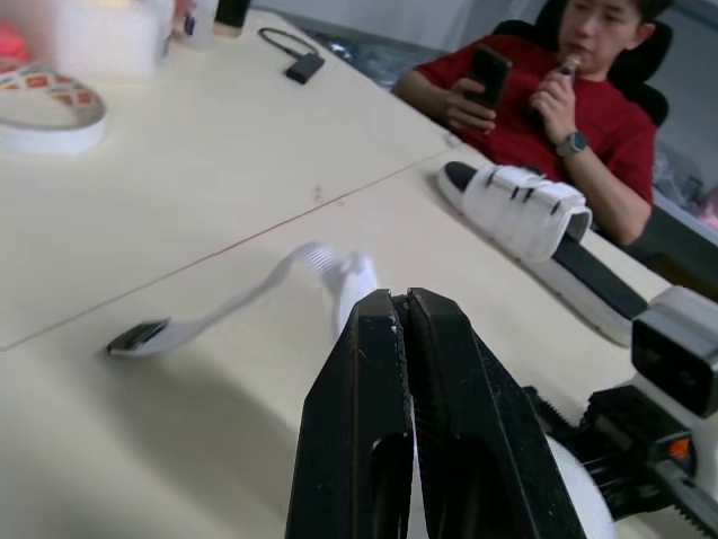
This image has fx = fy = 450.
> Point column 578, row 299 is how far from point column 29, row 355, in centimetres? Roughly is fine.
Roughly 42 cm.
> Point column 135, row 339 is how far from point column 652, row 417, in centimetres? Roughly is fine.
Roughly 25 cm.
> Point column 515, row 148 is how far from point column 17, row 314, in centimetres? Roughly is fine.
Roughly 96 cm.
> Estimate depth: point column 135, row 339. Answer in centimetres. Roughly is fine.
Roughly 21 cm.
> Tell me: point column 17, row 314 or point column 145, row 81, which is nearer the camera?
Point column 17, row 314.
